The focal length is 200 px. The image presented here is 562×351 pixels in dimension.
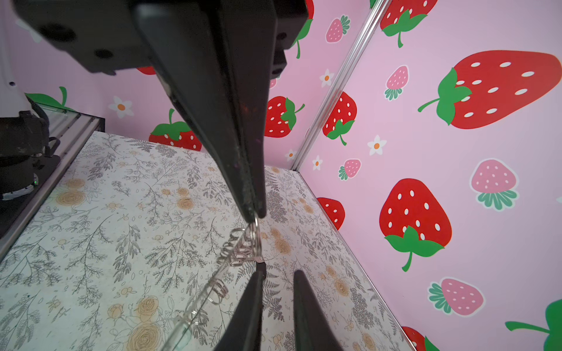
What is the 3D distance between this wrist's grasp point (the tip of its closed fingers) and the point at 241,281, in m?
0.346

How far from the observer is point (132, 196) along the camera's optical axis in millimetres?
437

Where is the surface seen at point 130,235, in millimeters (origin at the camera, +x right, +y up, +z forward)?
(-277, -114, 371)

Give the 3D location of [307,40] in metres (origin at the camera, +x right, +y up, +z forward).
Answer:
(0.101, 0.420, 0.674)

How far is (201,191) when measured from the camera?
0.544m

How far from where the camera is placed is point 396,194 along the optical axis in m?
0.565

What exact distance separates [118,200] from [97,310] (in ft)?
0.674

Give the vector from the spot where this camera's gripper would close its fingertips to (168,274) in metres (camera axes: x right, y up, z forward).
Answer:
(-0.191, -0.120, 0.251)

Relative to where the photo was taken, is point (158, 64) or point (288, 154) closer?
point (158, 64)

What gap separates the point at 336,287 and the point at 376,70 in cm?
65.7

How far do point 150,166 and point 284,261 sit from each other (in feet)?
1.402

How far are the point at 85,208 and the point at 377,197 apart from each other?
2.354 feet

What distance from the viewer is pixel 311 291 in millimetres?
77

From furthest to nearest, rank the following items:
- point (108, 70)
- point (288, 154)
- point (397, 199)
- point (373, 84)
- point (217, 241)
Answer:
point (288, 154), point (373, 84), point (397, 199), point (217, 241), point (108, 70)

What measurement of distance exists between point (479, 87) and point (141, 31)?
2.137 ft

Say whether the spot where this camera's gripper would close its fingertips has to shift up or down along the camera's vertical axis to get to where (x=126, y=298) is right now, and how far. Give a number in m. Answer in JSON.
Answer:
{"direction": "down", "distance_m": 0.130}

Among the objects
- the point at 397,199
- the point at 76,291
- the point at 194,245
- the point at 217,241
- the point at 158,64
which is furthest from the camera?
the point at 397,199

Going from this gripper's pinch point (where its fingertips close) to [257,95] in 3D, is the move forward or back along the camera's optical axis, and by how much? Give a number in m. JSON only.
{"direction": "back", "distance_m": 0.020}

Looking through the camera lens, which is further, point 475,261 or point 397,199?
point 397,199

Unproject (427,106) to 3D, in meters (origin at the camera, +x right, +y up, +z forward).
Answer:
(0.406, 0.162, 0.532)

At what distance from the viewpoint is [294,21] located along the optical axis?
98 mm

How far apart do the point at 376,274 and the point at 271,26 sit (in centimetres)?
67.1

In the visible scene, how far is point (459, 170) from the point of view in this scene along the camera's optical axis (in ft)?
1.498

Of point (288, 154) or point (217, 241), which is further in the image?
point (288, 154)

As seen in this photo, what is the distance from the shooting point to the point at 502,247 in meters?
0.383

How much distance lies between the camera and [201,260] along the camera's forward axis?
1.287ft

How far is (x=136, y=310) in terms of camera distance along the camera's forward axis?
11.44 inches
